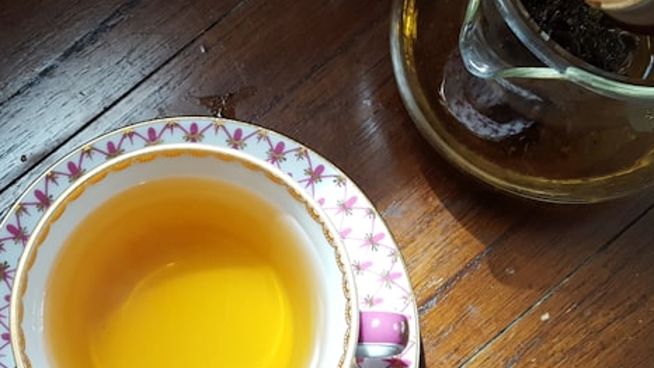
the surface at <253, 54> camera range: 45.6 cm.
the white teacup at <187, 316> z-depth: 43.2 cm.
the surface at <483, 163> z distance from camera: 43.9 cm.
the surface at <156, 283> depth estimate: 43.4 cm.
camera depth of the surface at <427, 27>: 44.5 cm.
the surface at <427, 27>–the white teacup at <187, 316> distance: 12.2 cm.
